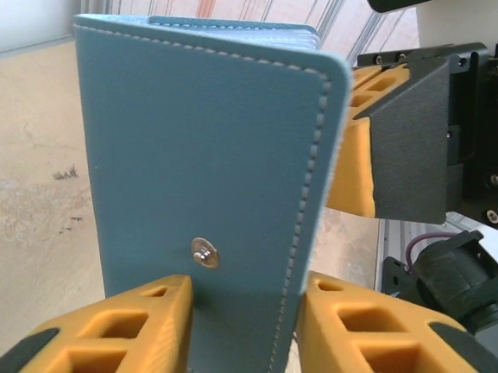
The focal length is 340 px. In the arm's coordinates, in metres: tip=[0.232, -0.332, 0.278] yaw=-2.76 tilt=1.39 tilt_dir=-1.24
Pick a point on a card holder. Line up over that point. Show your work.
Card holder: at (214, 131)
Spot straight below the gripper: (239, 286)
Error right in the image ~ -0.020 m
Error up in the image ~ 0.006 m
Image right, in the arm's axes = (cos(yaw), sin(yaw)) = (cos(-2.76), sin(-2.76)) = (-0.928, -0.372)
Image up, in the arm's axes = (-sin(yaw), cos(yaw)) = (0.372, -0.928)
Move = error right * image right + error up * image up = -0.020 * (-0.928, -0.372) + 0.006 * (0.372, -0.928) = (0.021, 0.002) m
Target = tip + move = (0.232, -0.332) + (0.021, 0.002) = (0.253, -0.330) m
Distance to move = sqrt(0.021**2 + 0.002**2) = 0.021 m
Lined up already (within 0.02 m)? 0.021 >= 0.02, so no
